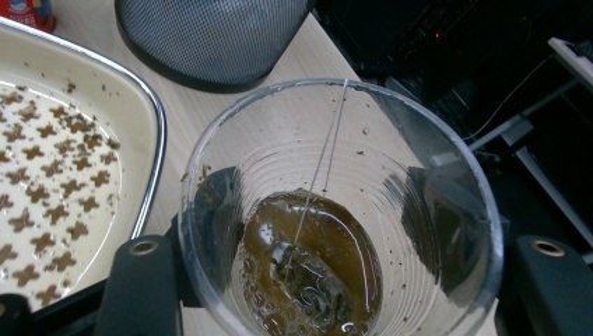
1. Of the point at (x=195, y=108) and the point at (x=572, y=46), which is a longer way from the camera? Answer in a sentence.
Ranking the point at (x=195, y=108) and the point at (x=572, y=46) by depth, the farther comes out as the point at (x=572, y=46).
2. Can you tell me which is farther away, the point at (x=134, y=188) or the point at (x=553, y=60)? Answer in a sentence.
Of the point at (x=134, y=188) and the point at (x=553, y=60), the one with the larger depth is the point at (x=553, y=60).
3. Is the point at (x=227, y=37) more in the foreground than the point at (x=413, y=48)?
yep
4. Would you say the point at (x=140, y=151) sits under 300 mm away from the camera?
yep
